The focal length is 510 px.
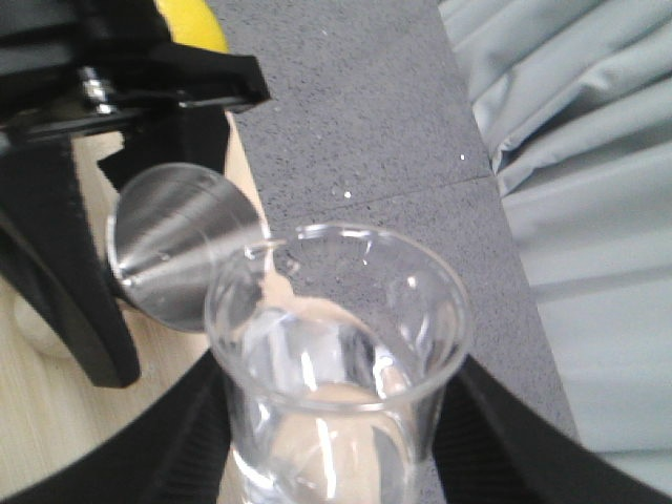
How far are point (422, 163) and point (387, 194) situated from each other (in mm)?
67

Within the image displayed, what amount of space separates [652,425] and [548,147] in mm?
292

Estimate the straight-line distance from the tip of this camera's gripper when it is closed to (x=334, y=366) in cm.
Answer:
2.5

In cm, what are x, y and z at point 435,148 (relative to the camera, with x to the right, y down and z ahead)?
(9.5, -9.2, 51.5)

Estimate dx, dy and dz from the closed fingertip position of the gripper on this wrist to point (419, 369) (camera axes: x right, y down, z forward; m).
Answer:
(0.020, 0.001, 0.015)

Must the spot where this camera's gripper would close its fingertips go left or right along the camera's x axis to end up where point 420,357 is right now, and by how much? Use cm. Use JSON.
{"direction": "right", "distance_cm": 2.0}

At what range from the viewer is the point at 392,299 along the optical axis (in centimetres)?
12.5

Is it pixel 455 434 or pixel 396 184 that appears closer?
pixel 455 434

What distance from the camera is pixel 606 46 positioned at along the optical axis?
1.487 ft

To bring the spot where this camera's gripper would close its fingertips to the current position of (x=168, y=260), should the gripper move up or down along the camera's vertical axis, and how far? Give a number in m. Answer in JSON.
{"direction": "up", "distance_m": 0.027}

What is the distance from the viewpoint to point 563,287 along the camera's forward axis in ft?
1.870

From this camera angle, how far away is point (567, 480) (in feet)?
0.218

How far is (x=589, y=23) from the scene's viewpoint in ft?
1.551

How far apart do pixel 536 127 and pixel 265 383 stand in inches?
18.20

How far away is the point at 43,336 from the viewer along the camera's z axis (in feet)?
0.779

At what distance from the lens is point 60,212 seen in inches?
4.78

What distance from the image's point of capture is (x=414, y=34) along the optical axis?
1.767 feet

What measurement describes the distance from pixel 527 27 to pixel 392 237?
18.93 inches

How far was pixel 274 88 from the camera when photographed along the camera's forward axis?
0.393 meters

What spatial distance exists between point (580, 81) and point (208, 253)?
0.437 m

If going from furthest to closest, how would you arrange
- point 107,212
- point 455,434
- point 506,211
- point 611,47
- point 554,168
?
point 506,211, point 554,168, point 611,47, point 107,212, point 455,434

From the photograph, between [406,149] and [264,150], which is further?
[406,149]

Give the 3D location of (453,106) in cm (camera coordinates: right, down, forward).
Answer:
(12.1, -14.4, 55.4)

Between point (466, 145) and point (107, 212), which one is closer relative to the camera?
point (107, 212)

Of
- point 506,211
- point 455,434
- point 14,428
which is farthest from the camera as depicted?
point 506,211

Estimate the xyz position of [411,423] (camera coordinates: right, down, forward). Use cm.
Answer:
(1.4, 3.7, 10.4)
